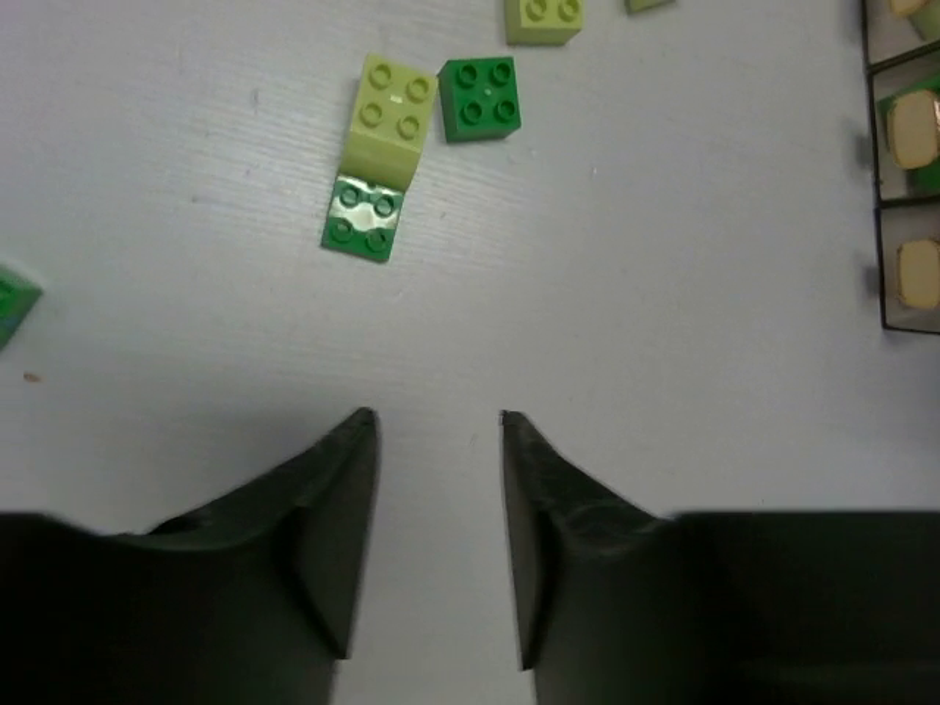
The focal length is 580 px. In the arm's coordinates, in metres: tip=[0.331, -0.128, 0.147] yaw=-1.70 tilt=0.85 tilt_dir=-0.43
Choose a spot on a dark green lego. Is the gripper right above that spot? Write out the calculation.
Dark green lego: pixel (478, 87)
Where the gripper would land: (361, 369)
Offset right in the picture: about 0.051 m
Offset up in the picture: about 0.128 m
Picture right, in the arm's axes = (cos(yaw), sin(yaw)) = (cos(-1.70), sin(-1.70)) = (-0.129, -0.992)
Picture up, in the arm's axes = (-sin(yaw), cos(yaw)) = (0.992, -0.129)
Move = offset right * picture right + offset up * picture up = 0.051 * (-0.129, -0.992) + 0.128 * (0.992, -0.129) = (0.120, -0.067) m
Target = tip + move = (0.331, -0.128) + (0.120, -0.067) = (0.451, -0.195) m
Distance to move = sqrt(0.120^2 + (-0.067)^2) = 0.137 m
Lined up (within 0.02 m)? 0.137 >= 0.02, so no
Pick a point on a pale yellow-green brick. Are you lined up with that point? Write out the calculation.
Pale yellow-green brick: pixel (392, 109)
Where the gripper would land: (361, 369)
Offset right in the picture: about 0.010 m
Offset up in the picture: about 0.112 m
Picture right, in the arm's axes = (cos(yaw), sin(yaw)) = (cos(-1.70), sin(-1.70)) = (-0.129, -0.992)
Picture up, in the arm's axes = (-sin(yaw), cos(yaw)) = (0.992, -0.129)
Move = offset right * picture right + offset up * picture up = 0.010 * (-0.129, -0.992) + 0.112 * (0.992, -0.129) = (0.110, -0.024) m
Target = tip + move = (0.331, -0.128) + (0.110, -0.024) = (0.441, -0.152) m
Distance to move = sqrt(0.110^2 + (-0.024)^2) = 0.113 m
Lined up (within 0.02 m)? 0.113 >= 0.02, so no
